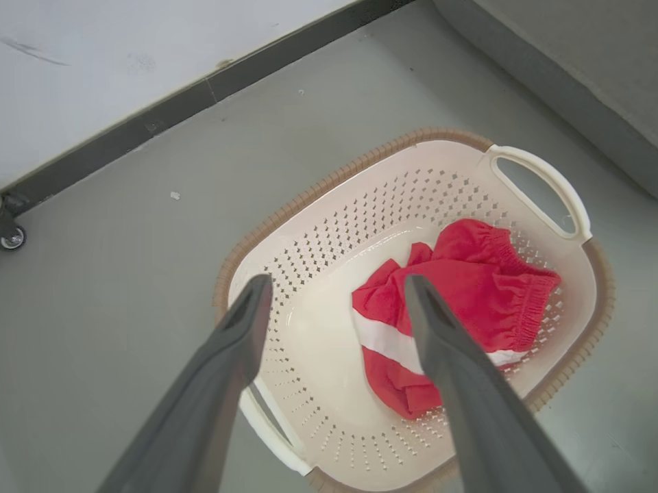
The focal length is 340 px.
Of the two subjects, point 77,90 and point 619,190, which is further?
point 619,190

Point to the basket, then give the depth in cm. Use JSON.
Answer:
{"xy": [380, 212], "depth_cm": 37.6}

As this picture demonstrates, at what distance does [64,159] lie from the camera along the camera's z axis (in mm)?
448

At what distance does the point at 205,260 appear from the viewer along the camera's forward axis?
432mm

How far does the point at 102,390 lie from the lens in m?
0.389

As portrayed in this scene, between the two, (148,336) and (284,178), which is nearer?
(148,336)

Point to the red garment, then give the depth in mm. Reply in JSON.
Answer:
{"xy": [497, 287], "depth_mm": 291}

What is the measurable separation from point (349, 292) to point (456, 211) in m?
0.152

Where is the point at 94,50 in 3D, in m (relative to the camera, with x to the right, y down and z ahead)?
(-0.262, -0.219, 0.370)

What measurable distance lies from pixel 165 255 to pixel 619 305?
565 mm

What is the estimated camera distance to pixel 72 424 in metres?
0.379

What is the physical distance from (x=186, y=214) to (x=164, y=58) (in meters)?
0.199

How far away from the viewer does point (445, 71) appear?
1.714 ft

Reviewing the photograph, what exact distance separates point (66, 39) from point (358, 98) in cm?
36.2

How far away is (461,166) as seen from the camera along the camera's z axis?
31.5 cm

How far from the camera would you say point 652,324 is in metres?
0.374

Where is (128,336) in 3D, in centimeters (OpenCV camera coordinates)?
(-23.7, 10.7, 40.7)

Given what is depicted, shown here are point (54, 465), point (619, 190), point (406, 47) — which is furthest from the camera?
point (406, 47)

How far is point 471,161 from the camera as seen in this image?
0.996ft
